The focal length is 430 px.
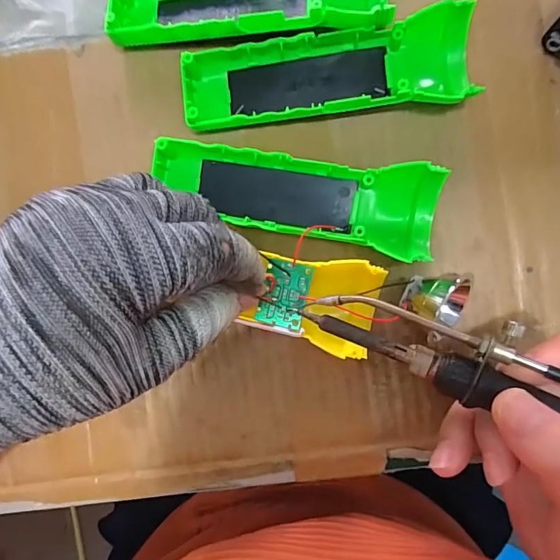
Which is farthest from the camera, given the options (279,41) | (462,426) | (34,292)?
(279,41)

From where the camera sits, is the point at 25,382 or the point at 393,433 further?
the point at 393,433

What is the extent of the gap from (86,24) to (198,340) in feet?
0.740

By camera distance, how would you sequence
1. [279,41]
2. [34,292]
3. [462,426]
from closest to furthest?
[34,292], [462,426], [279,41]

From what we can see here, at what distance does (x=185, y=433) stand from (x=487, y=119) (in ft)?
0.858

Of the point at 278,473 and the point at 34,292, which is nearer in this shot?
the point at 34,292

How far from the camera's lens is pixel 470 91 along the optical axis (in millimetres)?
235

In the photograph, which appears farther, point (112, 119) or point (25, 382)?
point (112, 119)

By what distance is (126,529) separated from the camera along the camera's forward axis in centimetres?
39.1

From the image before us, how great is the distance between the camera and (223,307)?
193 millimetres

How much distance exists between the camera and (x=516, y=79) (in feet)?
0.858

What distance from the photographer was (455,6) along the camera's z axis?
23.9 cm

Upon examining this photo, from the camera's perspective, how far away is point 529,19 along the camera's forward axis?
0.265 metres

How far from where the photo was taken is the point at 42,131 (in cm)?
26.6

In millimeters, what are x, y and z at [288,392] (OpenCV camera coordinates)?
(5, 68, 252)

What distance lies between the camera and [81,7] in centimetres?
27.7

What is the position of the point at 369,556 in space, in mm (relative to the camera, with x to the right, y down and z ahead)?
(48, 148, 219)

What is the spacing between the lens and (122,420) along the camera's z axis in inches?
10.07

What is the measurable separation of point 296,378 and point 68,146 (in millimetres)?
198

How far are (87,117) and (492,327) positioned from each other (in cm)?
27.7

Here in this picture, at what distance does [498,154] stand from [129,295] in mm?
230

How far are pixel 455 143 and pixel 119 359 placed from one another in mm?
225

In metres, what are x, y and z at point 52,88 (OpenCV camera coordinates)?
(-0.141, -0.118, 0.270)
